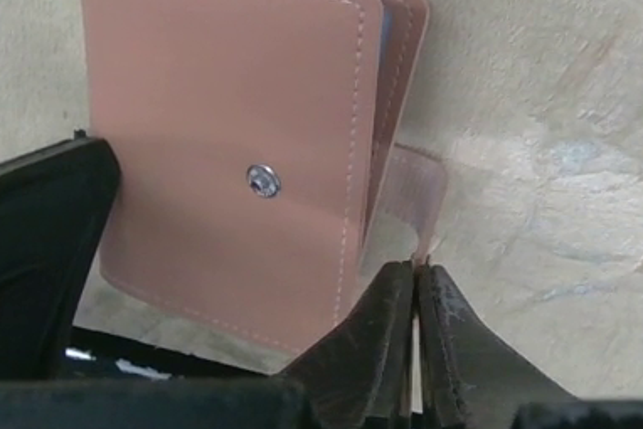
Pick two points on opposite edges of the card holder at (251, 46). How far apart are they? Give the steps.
True size ≈ 7.6 cm
Opposite edges: (98, 135), (402, 113)
Apparent size = √((402 - 98)² + (135 - 113)²) = 305 px
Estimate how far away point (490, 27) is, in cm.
17.0
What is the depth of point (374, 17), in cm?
15.0
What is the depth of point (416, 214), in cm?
19.8
